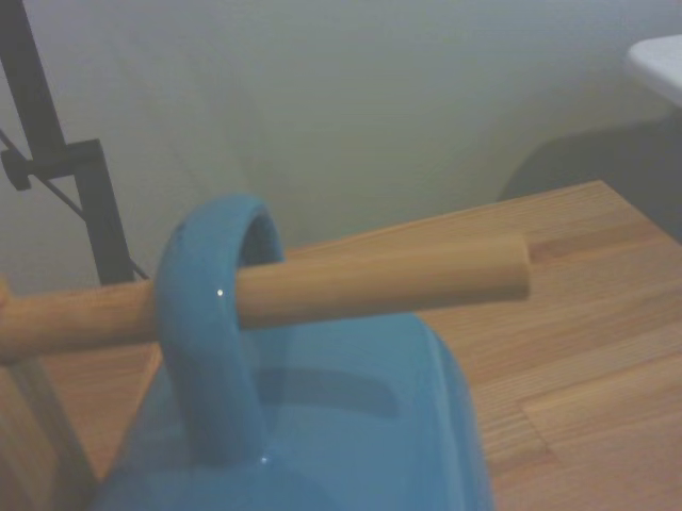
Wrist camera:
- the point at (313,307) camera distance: 9.6 centimetres
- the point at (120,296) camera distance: 10.2 centimetres
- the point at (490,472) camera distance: 33.1 centimetres
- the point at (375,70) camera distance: 72.8 centimetres
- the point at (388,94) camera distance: 75.1 centimetres
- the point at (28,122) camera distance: 51.0 centimetres
